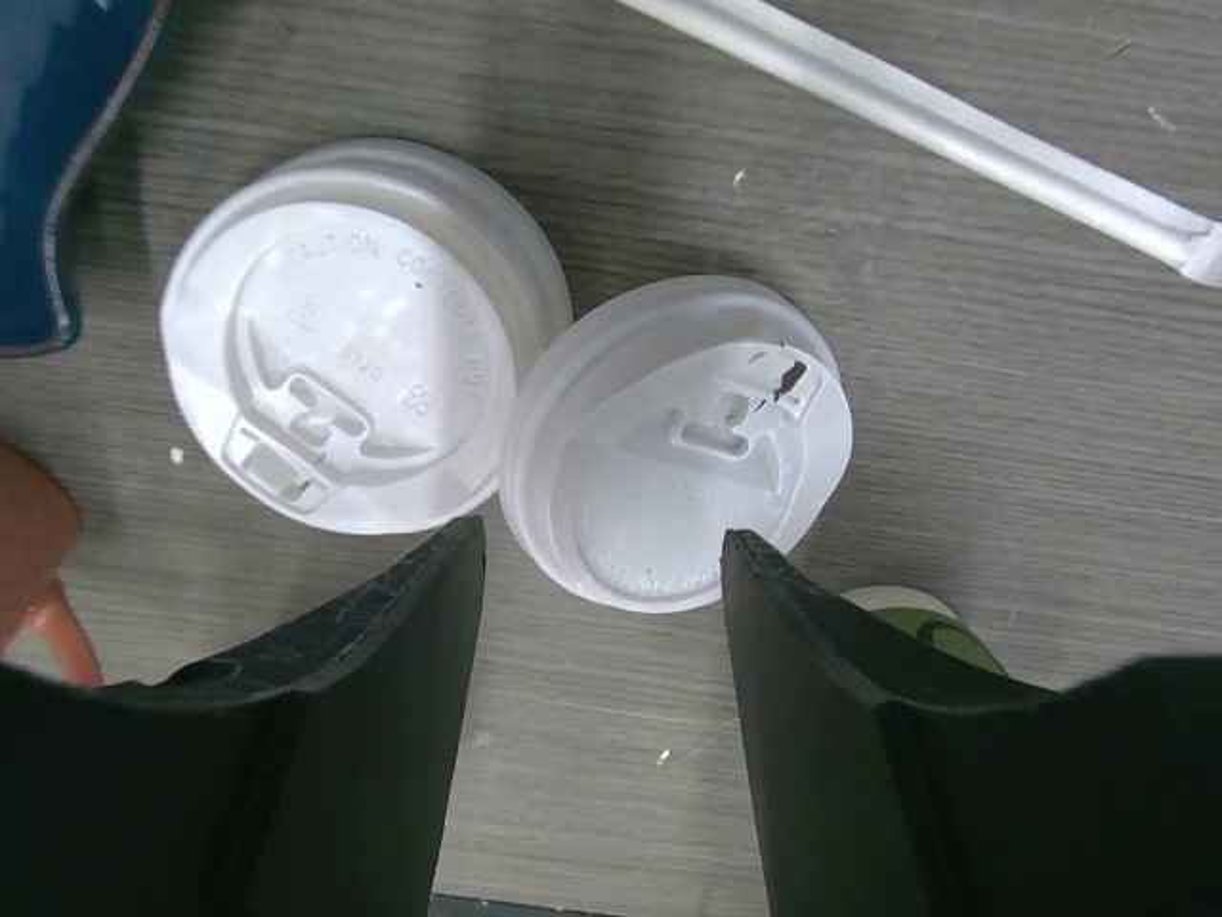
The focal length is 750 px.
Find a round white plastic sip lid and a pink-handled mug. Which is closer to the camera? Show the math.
Round white plastic sip lid: at (680, 419), depth ~ 17.1 cm
Pink-handled mug: at (41, 516), depth ~ 20.7 cm
Depths: 17.1 < 20.7
Closer to the camera: round white plastic sip lid
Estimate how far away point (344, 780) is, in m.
0.076
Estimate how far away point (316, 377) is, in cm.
17.2
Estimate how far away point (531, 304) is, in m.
0.171
